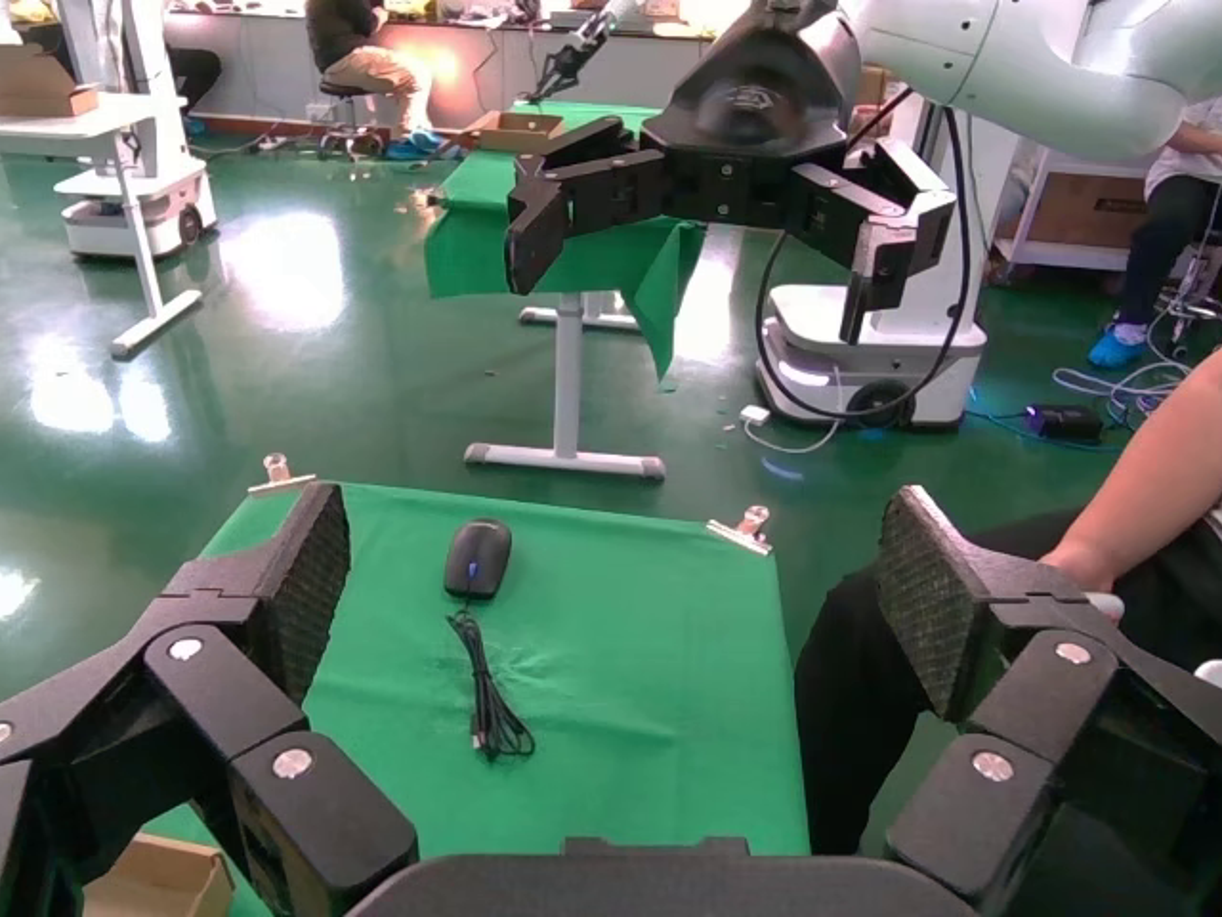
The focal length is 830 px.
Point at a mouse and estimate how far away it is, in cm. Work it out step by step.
Pixel: (480, 549)
Edges: (469, 598), (486, 517)
Span in pixels = √((486 − 469)² + (598 − 517)²) = 83 px
Real span ≈ 8.2 cm
Depth = focal length × real span ÷ span in pixels = 830 × 8.2 ÷ 83 = 82.0 cm
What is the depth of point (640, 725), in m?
0.673
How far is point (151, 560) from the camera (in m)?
1.979
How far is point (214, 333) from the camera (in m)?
3.011
